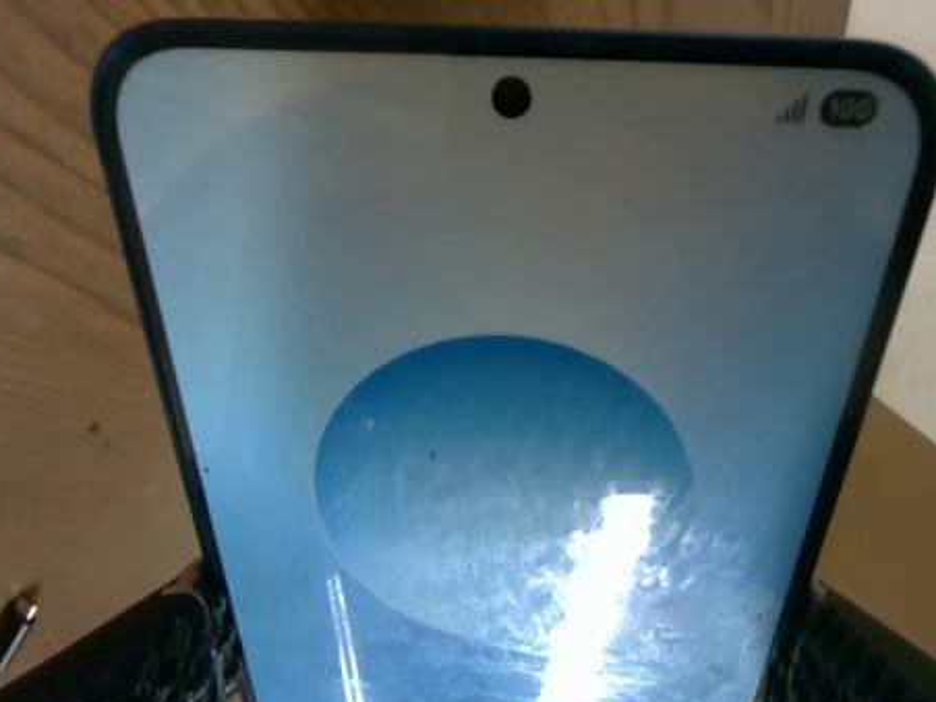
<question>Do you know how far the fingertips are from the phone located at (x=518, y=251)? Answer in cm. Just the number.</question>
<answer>5.5</answer>
